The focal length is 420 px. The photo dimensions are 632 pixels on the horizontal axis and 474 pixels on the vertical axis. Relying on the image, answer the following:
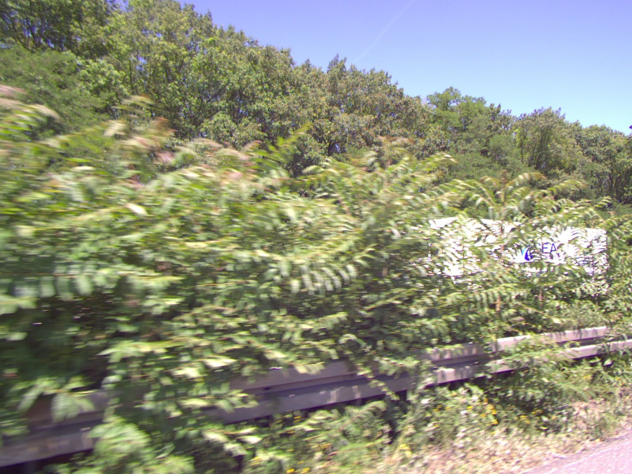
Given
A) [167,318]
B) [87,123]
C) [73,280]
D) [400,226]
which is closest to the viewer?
[73,280]

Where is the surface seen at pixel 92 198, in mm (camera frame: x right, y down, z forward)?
(-1191, -196, 2307)

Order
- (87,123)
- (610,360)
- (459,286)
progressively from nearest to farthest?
1. (87,123)
2. (459,286)
3. (610,360)

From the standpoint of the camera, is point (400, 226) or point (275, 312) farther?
point (400, 226)

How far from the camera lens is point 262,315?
97.5 inches

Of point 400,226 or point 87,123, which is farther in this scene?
point 400,226

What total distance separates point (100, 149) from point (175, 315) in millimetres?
922

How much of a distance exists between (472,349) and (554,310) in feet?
5.40

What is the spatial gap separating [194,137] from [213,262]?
715 mm

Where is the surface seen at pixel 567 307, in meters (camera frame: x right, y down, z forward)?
(2.93, 0.79, 4.86)

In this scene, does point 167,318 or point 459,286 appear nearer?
point 167,318

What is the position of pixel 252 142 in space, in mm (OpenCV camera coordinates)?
(-463, -663, 3140)

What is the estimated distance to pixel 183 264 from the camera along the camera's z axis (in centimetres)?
257

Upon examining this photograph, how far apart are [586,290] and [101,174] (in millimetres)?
5469

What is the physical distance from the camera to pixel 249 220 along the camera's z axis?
9.27 feet

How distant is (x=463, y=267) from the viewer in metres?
3.73

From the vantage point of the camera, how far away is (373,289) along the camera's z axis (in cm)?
315

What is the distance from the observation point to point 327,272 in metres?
2.70

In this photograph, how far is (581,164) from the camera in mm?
65558

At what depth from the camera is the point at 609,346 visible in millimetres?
4744

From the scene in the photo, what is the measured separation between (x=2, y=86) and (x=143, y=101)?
799 millimetres

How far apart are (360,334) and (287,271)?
76 cm

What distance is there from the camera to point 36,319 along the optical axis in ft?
6.85
